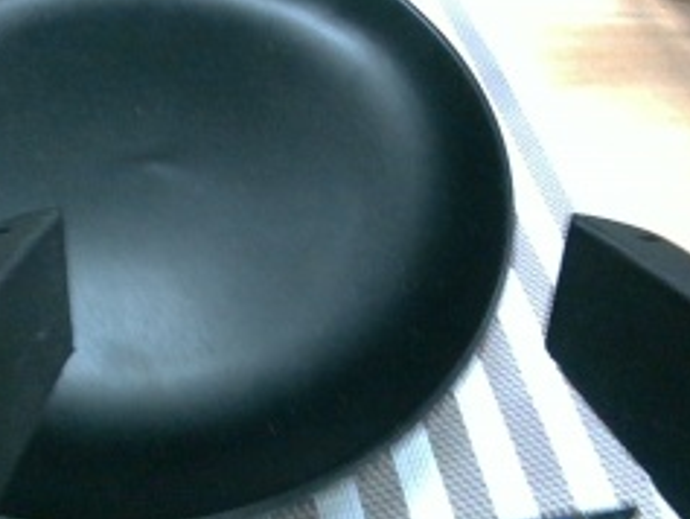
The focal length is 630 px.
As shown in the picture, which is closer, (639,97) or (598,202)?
(598,202)

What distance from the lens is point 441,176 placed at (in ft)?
0.66

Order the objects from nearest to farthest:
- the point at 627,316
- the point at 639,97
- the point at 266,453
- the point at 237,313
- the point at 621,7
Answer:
1. the point at 627,316
2. the point at 266,453
3. the point at 237,313
4. the point at 639,97
5. the point at 621,7

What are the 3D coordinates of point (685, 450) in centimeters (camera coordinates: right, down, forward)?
(4.0, 2.3, 8.2)

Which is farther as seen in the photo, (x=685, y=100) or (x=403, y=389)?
(x=685, y=100)

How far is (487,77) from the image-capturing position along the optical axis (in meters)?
0.25

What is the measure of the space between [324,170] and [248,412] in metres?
0.08

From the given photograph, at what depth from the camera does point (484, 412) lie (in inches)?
7.20

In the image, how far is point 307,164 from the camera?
0.20 metres

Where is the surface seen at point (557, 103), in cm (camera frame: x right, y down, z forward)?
(8.0, -6.0, 25.3)

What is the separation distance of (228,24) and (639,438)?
0.19 metres

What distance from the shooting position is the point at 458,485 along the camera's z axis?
17.1cm

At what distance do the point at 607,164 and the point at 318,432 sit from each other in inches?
6.15

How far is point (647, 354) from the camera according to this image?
0.286 feet

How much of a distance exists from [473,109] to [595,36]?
4.33 inches

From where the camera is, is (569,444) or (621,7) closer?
(569,444)

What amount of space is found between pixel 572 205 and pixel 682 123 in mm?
73

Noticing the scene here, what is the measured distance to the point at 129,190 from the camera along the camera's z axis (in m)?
0.18

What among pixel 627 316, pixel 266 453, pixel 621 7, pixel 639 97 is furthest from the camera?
pixel 621 7

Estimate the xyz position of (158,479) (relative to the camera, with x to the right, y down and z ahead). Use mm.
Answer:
(-41, 48, 136)

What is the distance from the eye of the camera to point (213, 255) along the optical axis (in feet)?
0.58

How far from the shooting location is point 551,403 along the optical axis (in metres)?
0.19

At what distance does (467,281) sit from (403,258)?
0.83 inches
